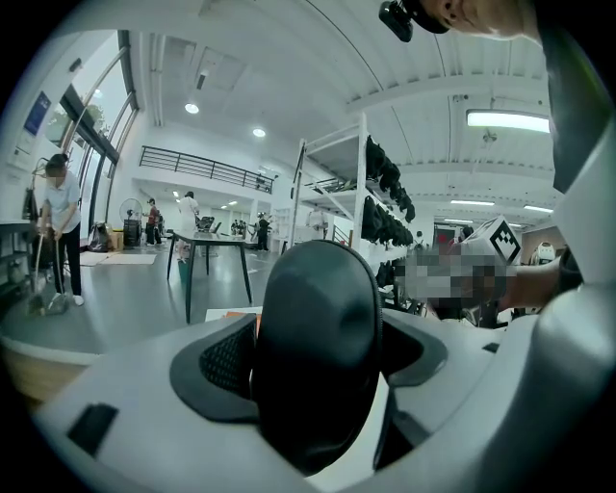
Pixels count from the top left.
How far is point [442, 287] away from the point at [318, 356]? Measure in cm. Roughly is fine. Digits only.
19

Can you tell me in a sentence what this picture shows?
It is a fisheye view of a bright, white-walled workshop-like room, with a rounded black object up close, a tall rack of dark items, a table and several people in the background.

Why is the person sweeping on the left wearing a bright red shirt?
The shirt is light blue, not red.

what is distance of point [389, 281] to the camera
Measure in cm. Roughly is fine. Digits only.
123

Find the distance between the point at [318, 356] and the camera. Measure in cm. Roughly is fine. Digits only.
8

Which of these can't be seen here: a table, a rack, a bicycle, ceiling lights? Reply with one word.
Bicycle

